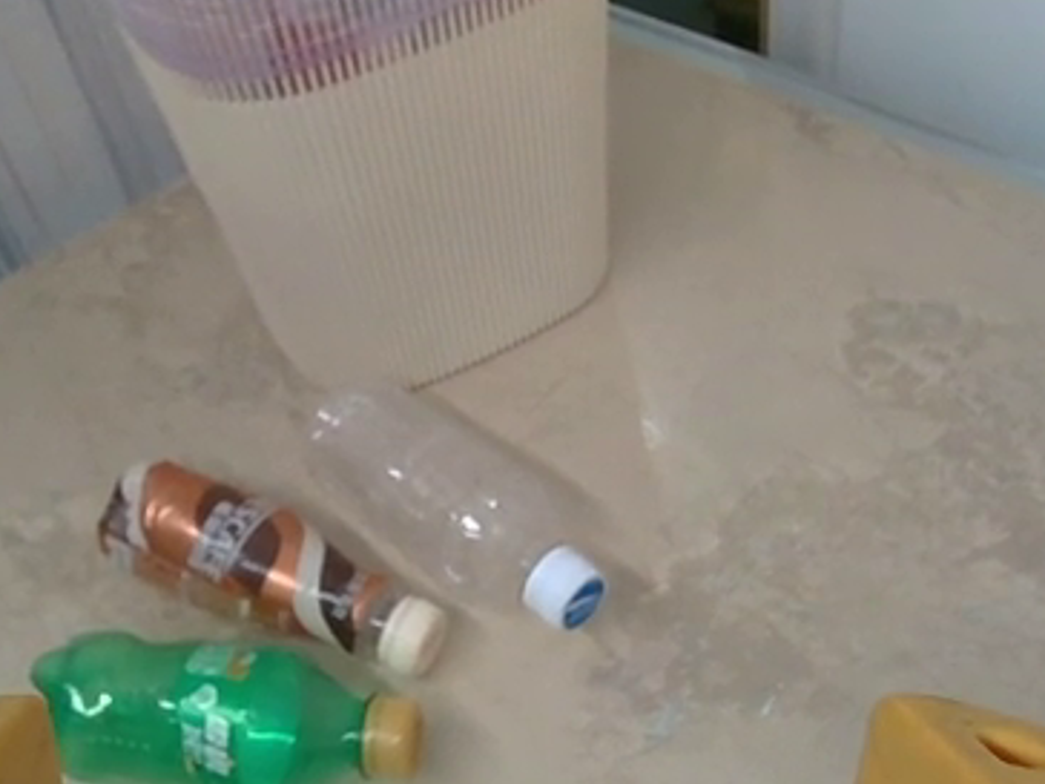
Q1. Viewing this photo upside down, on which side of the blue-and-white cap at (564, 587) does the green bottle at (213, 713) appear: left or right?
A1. Right.

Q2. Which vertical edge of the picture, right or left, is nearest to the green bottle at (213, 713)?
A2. Left.

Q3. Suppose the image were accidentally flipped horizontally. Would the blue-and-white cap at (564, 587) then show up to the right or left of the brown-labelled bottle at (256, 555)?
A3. Left.

